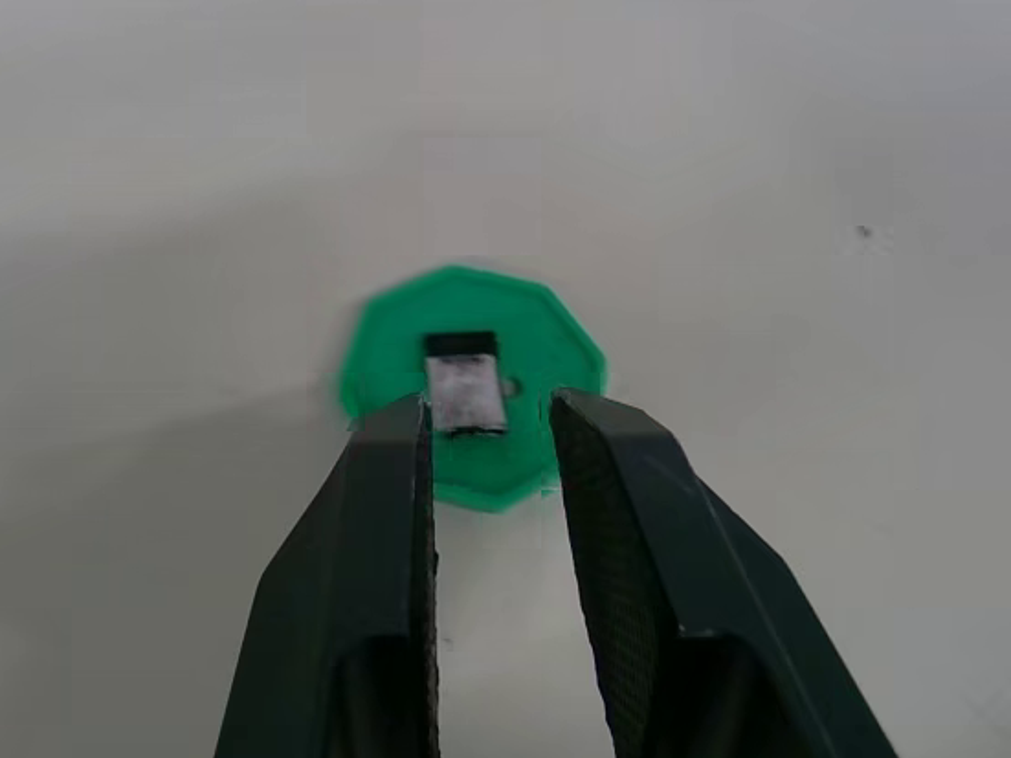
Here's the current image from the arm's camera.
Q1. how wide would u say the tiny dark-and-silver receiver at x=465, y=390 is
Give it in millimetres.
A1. 13 mm

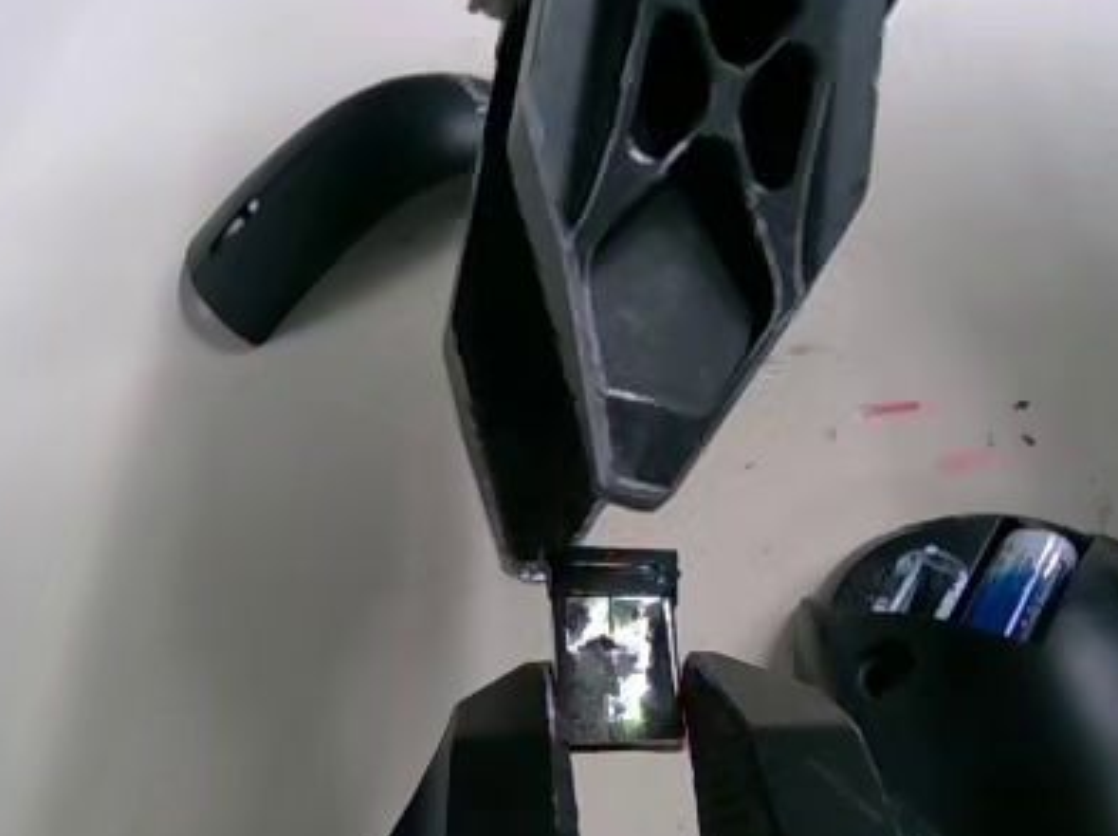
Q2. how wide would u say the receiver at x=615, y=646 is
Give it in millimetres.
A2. 11 mm

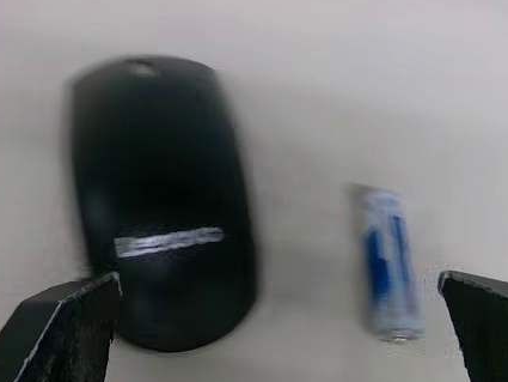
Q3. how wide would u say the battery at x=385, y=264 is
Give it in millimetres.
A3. 16 mm

